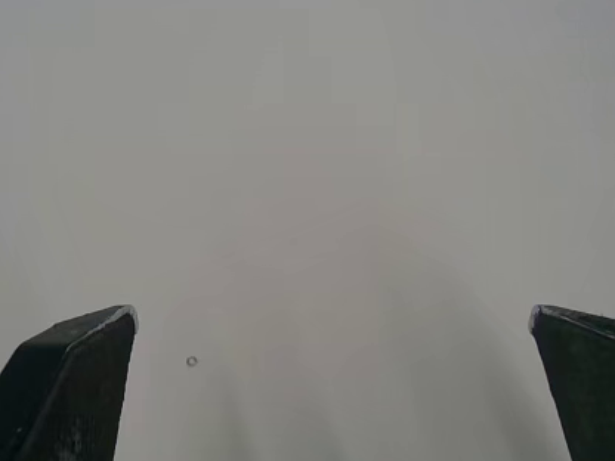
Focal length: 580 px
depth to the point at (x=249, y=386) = 0.16 meters
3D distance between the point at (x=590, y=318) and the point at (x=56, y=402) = 0.07 meters
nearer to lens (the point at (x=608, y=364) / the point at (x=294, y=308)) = the point at (x=608, y=364)
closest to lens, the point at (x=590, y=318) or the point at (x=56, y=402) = the point at (x=56, y=402)
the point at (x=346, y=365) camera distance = 0.17 meters
